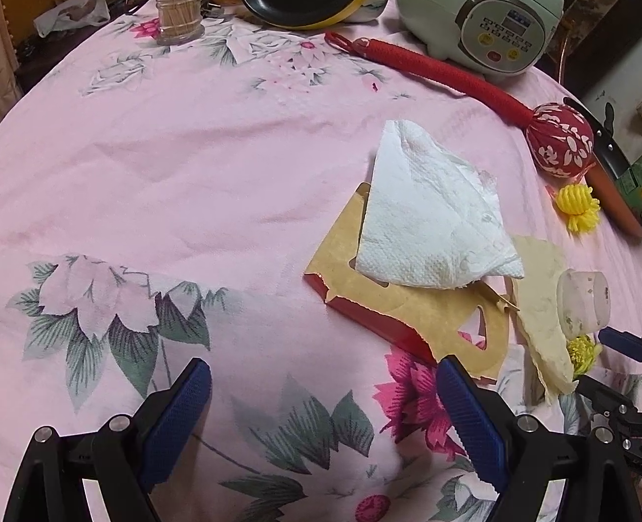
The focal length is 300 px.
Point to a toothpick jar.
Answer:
(180,8)

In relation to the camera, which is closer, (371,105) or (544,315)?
(544,315)

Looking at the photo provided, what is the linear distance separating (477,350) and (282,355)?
0.10 m

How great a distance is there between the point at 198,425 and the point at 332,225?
0.12 meters

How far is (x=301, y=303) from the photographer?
13.7 cm

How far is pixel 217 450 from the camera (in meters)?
0.10

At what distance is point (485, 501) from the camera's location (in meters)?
0.11

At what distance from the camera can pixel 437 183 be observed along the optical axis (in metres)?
0.15

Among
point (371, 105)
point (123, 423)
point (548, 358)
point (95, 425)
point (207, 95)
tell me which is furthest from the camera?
point (371, 105)

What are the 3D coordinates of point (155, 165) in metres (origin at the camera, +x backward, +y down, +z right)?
(-0.152, -0.057, -0.096)

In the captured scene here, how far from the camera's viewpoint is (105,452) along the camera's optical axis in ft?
0.17

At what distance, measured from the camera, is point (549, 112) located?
20.7cm

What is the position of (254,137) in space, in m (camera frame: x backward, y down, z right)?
(-0.176, -0.077, -0.041)

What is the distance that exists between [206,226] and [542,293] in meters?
0.21

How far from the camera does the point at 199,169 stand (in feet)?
0.52

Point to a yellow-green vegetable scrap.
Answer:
[582,351]

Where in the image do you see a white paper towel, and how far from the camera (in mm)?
(427, 218), 142 mm

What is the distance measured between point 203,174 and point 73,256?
0.08 meters

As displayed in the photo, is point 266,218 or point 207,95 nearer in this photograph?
point 266,218

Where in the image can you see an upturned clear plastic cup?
[579,297]

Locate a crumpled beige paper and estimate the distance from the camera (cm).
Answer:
(541,301), 15.9 cm

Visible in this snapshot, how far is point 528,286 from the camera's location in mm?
159
